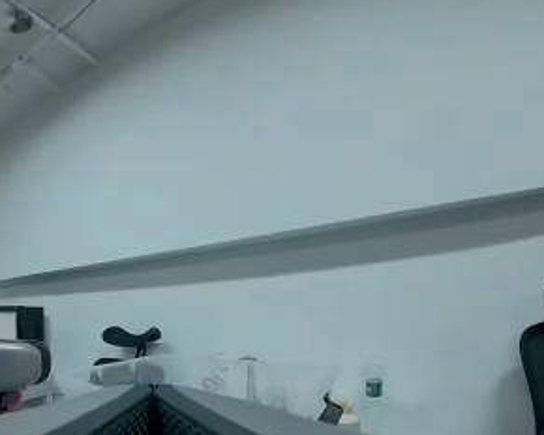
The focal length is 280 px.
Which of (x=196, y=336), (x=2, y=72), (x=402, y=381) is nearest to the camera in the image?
(x=402, y=381)

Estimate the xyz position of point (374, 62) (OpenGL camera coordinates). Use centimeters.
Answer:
(48.1, 66.9, -126.4)

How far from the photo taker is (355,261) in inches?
48.98

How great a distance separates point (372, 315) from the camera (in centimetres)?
117.2

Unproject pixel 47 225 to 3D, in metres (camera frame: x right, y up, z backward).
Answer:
(-1.539, -0.023, -1.568)

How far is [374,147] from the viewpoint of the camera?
46.52 inches

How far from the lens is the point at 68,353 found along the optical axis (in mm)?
1463

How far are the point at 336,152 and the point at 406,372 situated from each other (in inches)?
35.50

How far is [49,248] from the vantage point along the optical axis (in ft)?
4.968

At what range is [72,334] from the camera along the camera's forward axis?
1488 millimetres

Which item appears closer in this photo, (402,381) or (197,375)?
(197,375)

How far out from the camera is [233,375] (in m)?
0.795

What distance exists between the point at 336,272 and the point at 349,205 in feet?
0.958

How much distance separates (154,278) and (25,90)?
216.3 centimetres

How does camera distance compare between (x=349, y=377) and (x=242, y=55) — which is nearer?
(x=349, y=377)

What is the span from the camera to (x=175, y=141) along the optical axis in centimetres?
143.6

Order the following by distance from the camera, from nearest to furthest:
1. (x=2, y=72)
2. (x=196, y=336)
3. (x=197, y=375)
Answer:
(x=197, y=375) → (x=196, y=336) → (x=2, y=72)

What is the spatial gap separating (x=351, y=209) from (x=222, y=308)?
72.5 cm

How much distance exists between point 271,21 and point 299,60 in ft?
1.126

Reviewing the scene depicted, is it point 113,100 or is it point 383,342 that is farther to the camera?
point 113,100

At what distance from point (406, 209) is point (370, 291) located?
0.351 metres

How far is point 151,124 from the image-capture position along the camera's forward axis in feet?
4.958

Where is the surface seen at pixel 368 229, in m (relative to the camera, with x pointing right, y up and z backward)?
(0.407, -0.046, -1.262)
